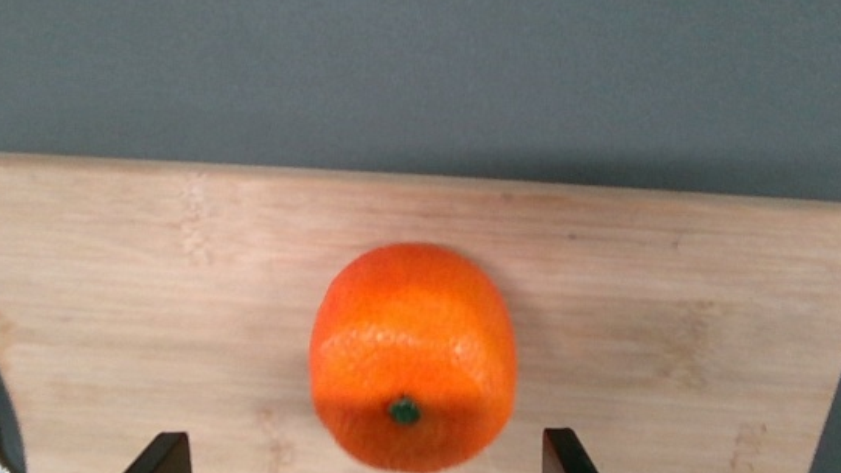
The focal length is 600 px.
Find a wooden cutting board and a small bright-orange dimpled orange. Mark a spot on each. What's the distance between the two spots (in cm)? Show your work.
Wooden cutting board: pixel (151, 290), depth: about 22.9 cm
Small bright-orange dimpled orange: pixel (411, 344), depth: about 16.8 cm
Difference in the image plane: about 9.9 cm
Depth difference = 22.9 - 16.8 = 6.1 cm
Straight-line distance = sqrt(difference in the image plane^2 + depth difference^2) = sqrt(9.9^2 + 6.1^2) = 11.6 cm
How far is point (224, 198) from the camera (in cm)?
21.5
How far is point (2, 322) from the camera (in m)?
0.239
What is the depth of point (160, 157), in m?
0.224
